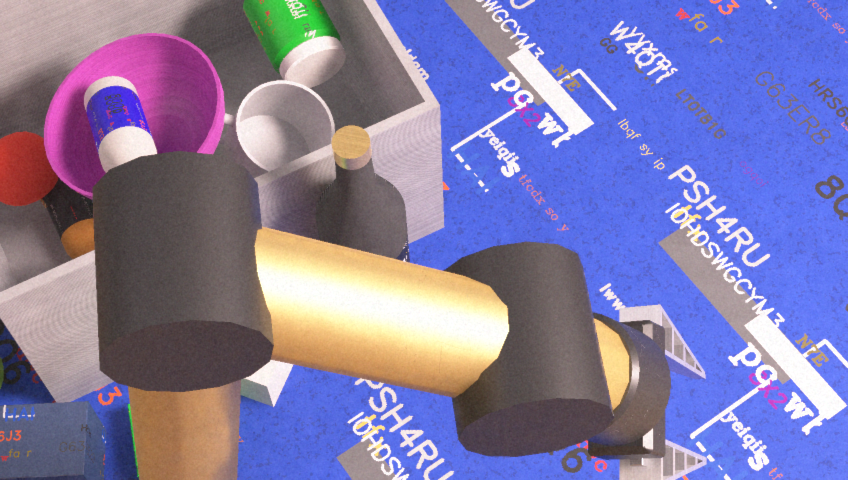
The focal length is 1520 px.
Can you tell me whether pixel <363, 98> or the bottle located at <117, 121> is closer to the camera?
A. the bottle located at <117, 121>
B. pixel <363, 98>
=> A
Depth estimate for the mug located at <276, 127>, please.
A. 269 cm
B. 80 cm
C. 147 cm
=> C
Along the viewing direction, how far away is the jar located at <297, 39>?
A. 137 cm
B. 91 cm
=> A
what is distance of pixel <759, 295> to the camera
A. 243 cm
B. 85 cm
C. 143 cm
D. 411 cm
=> C
